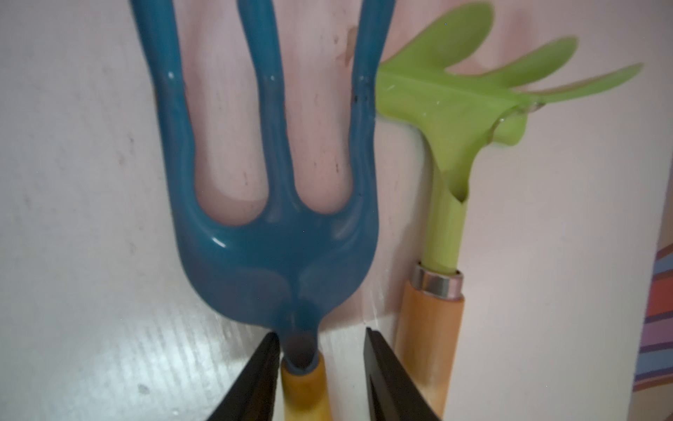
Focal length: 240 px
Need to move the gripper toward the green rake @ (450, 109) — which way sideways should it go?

right

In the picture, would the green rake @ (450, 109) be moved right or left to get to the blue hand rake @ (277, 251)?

left

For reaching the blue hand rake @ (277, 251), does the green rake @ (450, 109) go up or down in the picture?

down

